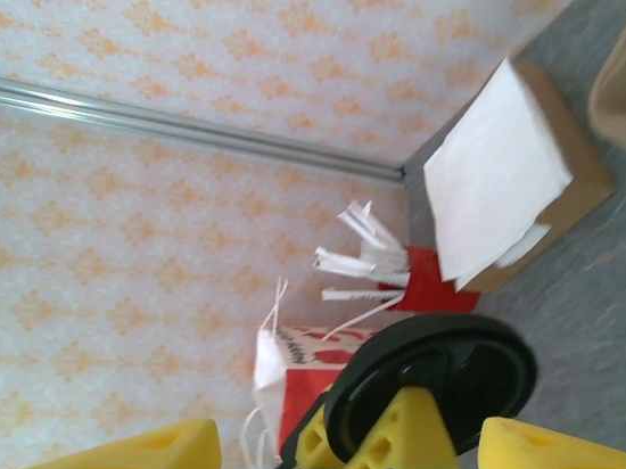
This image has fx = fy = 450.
### When the black lid seen at x=470, y=359 is moved to the brown box seen at x=591, y=187, does it go right or left in the photo?
right

### To end up at the black lid seen at x=470, y=359, does the brown box seen at x=591, y=187 have to move farther from the camera or closer to it?
closer

### As seen in the frame, should the black lid seen at x=470, y=359 be carried up or down to reach the brown box seen at x=591, y=187?
up

